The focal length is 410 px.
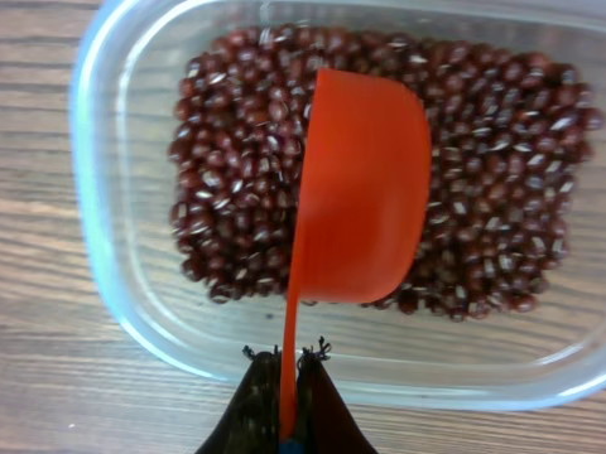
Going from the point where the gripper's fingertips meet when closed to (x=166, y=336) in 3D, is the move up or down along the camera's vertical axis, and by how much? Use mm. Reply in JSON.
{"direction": "down", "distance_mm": 22}

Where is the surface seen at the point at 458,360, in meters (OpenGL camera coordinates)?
(0.079, -0.068, -0.209)

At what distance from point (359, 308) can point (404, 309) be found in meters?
0.05

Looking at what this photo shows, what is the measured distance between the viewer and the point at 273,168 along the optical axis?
0.14 metres

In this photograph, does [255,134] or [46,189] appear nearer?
[255,134]

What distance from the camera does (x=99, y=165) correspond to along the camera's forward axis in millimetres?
174

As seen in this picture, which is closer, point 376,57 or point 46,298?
point 376,57

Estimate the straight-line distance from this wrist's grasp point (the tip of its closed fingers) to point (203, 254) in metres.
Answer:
0.06

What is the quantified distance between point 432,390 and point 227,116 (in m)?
0.17

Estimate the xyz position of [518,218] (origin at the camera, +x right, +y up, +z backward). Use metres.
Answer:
(0.072, 0.003, -0.138)

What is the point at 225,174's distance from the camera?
139 mm

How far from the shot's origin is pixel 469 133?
13.4 cm

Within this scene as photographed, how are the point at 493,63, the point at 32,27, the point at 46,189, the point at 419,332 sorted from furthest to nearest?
1. the point at 419,332
2. the point at 46,189
3. the point at 32,27
4. the point at 493,63

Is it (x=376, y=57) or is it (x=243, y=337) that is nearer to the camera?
(x=376, y=57)

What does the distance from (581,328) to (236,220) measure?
6.90 inches

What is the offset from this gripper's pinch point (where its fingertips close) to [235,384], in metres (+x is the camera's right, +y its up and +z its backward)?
(-0.035, -0.050, -0.125)

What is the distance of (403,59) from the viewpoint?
129 mm

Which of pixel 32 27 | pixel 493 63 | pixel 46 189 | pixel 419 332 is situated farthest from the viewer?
pixel 419 332

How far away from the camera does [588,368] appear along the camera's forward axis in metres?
0.21

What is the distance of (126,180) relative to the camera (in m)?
0.18

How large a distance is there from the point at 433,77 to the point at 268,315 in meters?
0.13

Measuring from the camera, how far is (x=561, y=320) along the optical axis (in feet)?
0.65

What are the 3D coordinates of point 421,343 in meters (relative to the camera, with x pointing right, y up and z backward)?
(0.059, -0.058, -0.206)

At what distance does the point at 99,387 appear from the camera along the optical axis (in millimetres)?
226

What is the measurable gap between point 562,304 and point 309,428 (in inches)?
6.97

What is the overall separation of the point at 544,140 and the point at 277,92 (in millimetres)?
86

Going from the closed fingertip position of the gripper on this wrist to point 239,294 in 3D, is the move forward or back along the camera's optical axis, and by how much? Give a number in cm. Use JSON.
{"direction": "forward", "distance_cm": 4.9}
